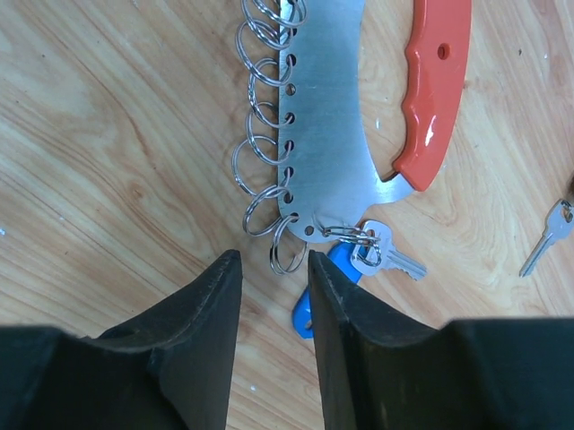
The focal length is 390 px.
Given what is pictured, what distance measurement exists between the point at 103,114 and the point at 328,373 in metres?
0.102

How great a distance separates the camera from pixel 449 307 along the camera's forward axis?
21.7cm

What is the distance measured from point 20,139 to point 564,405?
5.30 inches

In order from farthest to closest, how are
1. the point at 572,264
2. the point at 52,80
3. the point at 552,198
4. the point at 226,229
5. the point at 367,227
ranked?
1. the point at 572,264
2. the point at 552,198
3. the point at 367,227
4. the point at 226,229
5. the point at 52,80

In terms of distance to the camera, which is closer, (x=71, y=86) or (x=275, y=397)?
(x=71, y=86)

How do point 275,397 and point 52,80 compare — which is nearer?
point 52,80

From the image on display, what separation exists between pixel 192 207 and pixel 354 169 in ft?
0.224

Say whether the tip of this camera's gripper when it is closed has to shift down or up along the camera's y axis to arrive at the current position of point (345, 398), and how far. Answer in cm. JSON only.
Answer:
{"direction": "down", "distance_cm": 1.8}

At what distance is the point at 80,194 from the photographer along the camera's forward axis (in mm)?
122

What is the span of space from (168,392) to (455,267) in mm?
188

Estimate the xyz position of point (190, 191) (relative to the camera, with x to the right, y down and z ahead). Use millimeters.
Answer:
(-35, -9, 137)

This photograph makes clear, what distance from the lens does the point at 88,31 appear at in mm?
111

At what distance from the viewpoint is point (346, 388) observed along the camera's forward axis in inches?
2.87

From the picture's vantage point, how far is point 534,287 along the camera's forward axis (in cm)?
24.9

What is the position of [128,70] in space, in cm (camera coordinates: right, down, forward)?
(-5.0, -4.5, 11.8)

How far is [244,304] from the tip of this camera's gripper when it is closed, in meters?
0.024

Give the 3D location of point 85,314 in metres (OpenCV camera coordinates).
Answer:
(-0.071, 0.035, 0.133)

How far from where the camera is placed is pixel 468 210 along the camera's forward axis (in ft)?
0.665

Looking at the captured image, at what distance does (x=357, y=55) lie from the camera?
14.7cm

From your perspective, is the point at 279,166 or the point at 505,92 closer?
the point at 279,166

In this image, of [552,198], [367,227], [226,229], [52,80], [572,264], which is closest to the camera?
[52,80]

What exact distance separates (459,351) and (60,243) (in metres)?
0.126

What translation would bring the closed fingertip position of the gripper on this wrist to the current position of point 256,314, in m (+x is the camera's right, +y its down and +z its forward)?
(-0.004, 0.025, 0.014)

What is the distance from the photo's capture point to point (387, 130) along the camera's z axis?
167 millimetres

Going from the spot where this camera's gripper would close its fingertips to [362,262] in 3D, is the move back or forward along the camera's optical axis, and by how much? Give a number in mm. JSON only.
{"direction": "forward", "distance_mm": 24}

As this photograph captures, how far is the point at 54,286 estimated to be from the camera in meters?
0.126
